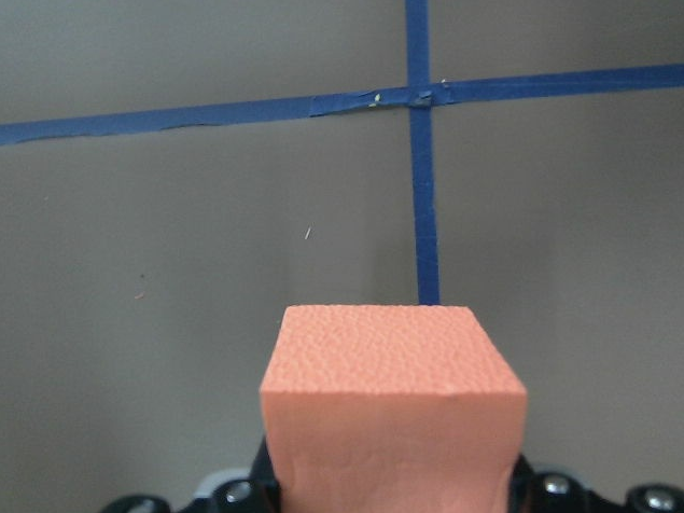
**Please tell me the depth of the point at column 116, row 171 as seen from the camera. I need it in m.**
0.241 m

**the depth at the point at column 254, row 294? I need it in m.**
0.240 m

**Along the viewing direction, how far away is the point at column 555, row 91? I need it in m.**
0.221 m

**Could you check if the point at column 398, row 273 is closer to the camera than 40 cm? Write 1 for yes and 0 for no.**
1

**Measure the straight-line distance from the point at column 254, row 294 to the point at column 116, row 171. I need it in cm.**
8.9 cm

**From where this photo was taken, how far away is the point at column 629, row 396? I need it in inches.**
9.0 in

